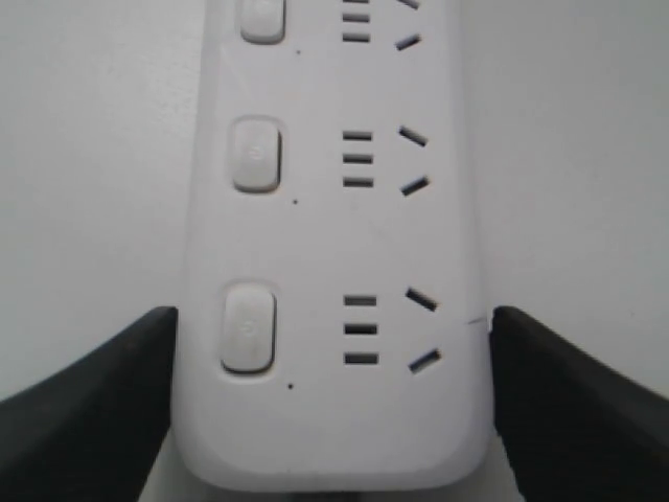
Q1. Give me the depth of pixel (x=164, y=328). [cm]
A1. Roughly 11.0cm

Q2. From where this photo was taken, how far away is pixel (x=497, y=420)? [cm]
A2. Roughly 11.9cm

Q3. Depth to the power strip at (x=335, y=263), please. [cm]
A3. Roughly 11.8cm

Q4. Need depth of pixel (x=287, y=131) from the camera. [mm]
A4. Roughly 127mm

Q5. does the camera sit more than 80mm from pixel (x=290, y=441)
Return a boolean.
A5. True

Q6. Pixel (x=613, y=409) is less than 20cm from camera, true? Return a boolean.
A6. True

